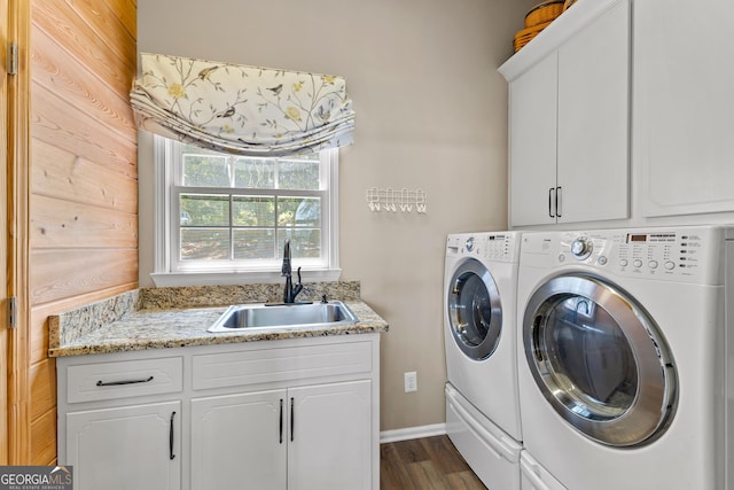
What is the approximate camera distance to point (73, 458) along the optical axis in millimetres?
1203

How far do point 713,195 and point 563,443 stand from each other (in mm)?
1003

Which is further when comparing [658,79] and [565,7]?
[565,7]

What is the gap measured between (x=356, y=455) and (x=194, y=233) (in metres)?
1.44

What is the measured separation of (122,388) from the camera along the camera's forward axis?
124 cm

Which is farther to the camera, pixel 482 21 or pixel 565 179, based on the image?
pixel 482 21

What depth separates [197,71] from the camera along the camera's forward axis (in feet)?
5.60

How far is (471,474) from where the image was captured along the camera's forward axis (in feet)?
5.76

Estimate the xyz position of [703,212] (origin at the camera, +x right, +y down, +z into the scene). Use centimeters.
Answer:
(116, -11, 113)

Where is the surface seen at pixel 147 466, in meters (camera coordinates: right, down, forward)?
(-0.85, 0.85, 1.26)

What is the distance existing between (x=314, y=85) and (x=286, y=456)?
186 cm

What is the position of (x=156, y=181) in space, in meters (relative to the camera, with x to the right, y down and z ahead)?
(-1.15, -0.34, 1.78)

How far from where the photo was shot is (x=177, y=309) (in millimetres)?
1764

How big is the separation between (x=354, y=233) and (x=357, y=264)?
19cm

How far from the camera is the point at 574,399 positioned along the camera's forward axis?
1.20 m

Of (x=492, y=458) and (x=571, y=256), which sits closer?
(x=571, y=256)

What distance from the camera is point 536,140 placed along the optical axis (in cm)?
192

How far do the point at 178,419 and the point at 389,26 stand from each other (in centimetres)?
236

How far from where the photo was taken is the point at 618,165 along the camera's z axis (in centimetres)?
142

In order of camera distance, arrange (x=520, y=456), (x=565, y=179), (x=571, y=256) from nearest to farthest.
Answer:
(x=571, y=256)
(x=520, y=456)
(x=565, y=179)

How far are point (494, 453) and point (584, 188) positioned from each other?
4.42 ft

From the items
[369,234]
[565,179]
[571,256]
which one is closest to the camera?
[571,256]

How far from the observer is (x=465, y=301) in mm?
1893
